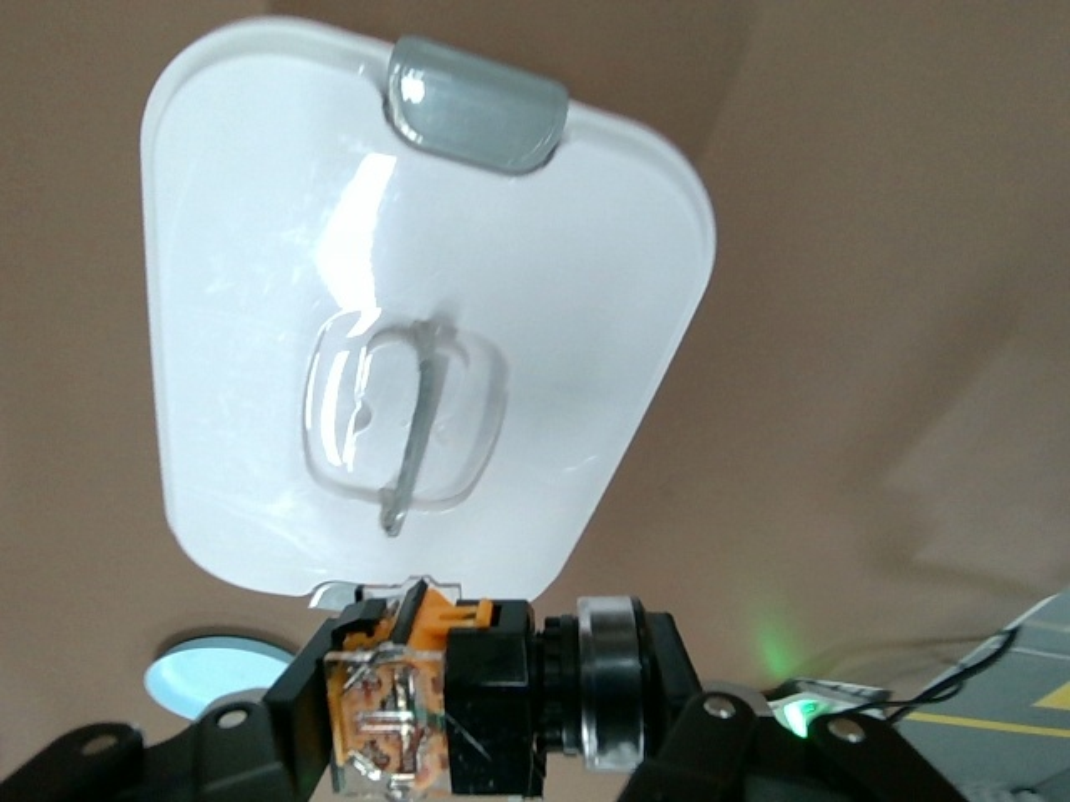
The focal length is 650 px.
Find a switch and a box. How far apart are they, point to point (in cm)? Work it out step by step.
Switch: pixel (450, 694), depth ≈ 12.3 cm
Box: pixel (403, 299), depth ≈ 28.4 cm
Difference in the image plane ≈ 11.0 cm
Depth difference = 28.4 - 12.3 = 16.1 cm
Distance = √(difference in the image plane² + depth difference²) = √(11.0² + 16.1²) = 19.5 cm
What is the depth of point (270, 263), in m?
0.271
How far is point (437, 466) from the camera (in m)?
0.348
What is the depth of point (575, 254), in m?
0.274
